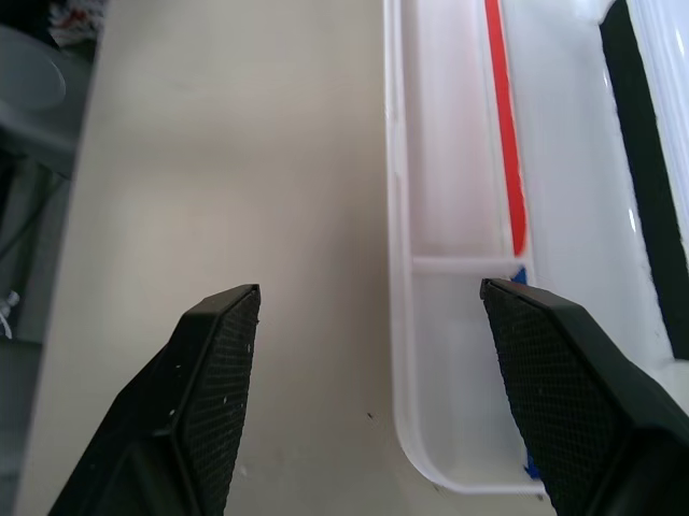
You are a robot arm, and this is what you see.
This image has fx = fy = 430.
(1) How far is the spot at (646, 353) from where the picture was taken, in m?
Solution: 0.133 meters
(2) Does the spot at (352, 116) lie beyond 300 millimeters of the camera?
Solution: no
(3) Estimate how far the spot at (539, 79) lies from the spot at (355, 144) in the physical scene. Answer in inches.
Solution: 2.9 inches
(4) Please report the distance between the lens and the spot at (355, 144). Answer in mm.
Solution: 163 millimeters
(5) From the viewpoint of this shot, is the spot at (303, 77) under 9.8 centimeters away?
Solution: no
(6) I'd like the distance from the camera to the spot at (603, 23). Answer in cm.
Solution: 16.2 centimeters
